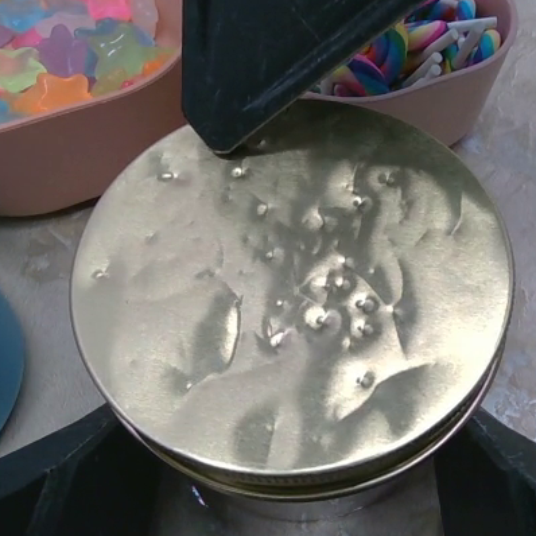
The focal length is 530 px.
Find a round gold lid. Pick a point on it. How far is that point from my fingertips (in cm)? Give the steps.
Where the fingertips would meet: at (301, 396), depth ≈ 14.8 cm
Round gold lid: at (290, 306), depth ≈ 9.2 cm
Ahead = object depth − fingertip depth = 9.2 − 14.8 = -5.6 cm
Right of the fingertips ≈ 0.1 cm
Down from the fingertips ≈ -2.5 cm
Total distance = √(ahead² + right² + down²) = √((-5.6)² + 0.1² + (-2.5)²) = 6.1 cm
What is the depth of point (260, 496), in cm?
8.9
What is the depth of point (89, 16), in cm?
20.0
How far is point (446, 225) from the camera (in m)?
0.099
